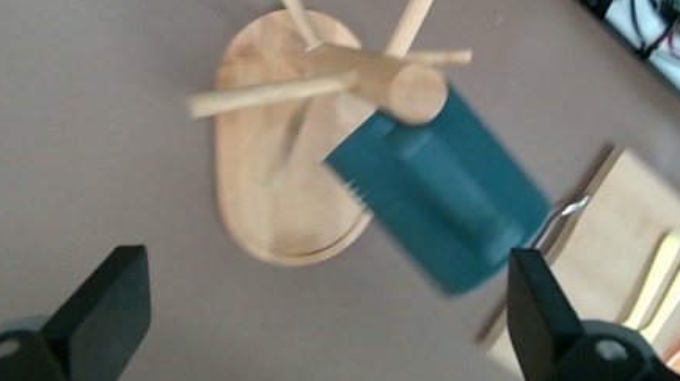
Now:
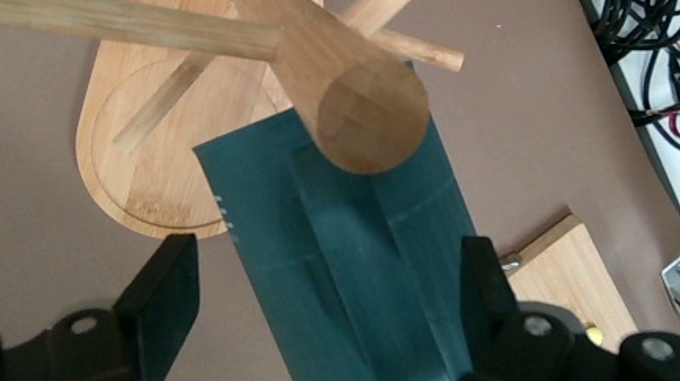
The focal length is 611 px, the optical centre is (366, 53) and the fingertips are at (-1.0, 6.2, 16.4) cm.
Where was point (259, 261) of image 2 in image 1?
[389, 207]
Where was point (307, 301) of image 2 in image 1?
[421, 220]
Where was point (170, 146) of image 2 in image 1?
[290, 191]
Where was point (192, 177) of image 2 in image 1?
[311, 210]
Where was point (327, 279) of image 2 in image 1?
[429, 201]
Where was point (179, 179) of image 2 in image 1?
[302, 215]
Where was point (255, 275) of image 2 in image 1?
[386, 219]
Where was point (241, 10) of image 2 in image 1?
[317, 71]
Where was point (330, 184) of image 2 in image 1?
[412, 142]
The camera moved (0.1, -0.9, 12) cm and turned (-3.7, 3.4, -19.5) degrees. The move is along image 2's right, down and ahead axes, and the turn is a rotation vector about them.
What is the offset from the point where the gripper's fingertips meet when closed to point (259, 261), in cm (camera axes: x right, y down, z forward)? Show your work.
Match in image 1: (389, 207)
Lens distortion: small
With the camera's turn undone = (389, 207) rotated by (3.7, -3.4, 19.5) degrees = (308, 159)
Shift in y = 159 - 261 = -102 px
Pixels from centre = 159 - 53 = 106 px
Depth = (focal length * move down - pixels from centre * move ahead) / shift = (611 * (-0.9) - 106 * 12) / (-102) = (-549.9 - 1272) / (-102) = -1821.9 / (-102) = 17.9 cm
Right of the camera = (x - centre x) * depth / focal length = (259 - 366) * 17.9 / 611 = -3.1 cm
Down from the camera = (y - centre y) * depth / focal length = (261 - 53) * 17.9 / 611 = 6.1 cm
From the fingertips = (right, down, depth) - fingertips = (-3.1, 6.1, 17.9) - (-1.0, 6.2, 16.4) = (-2.1, -0.1, 1.5) cm
Would closing now pinch that exact spot? maybe
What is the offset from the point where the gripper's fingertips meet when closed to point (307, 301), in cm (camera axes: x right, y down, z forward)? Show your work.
Match in image 1: (421, 220)
Lens distortion: small
With the camera's turn undone = (421, 220) rotated by (3.7, -3.4, 19.5) degrees = (333, 181)
Shift in y = 181 - 301 = -120 px
Pixels from centre = 181 - 53 = 128 px
Depth = (focal length * move down - pixels from centre * move ahead) / shift = (611 * (-0.9) - 128 * 12) / (-120) = (-549.9 - 1536) / (-120) = -2085.9 / (-120) = 17.4 cm
Right of the camera = (x - centre x) * depth / focal length = (307 - 366) * 17.4 / 611 = -1.7 cm
Down from the camera = (y - centre y) * depth / focal length = (301 - 53) * 17.4 / 611 = 7.1 cm
From the fingertips = (right, down, depth) - fingertips = (-1.7, 7.1, 17.4) - (-1.0, 6.2, 16.4) = (-0.7, 0.9, 1.0) cm
Would closing now pinch that exact spot? maybe
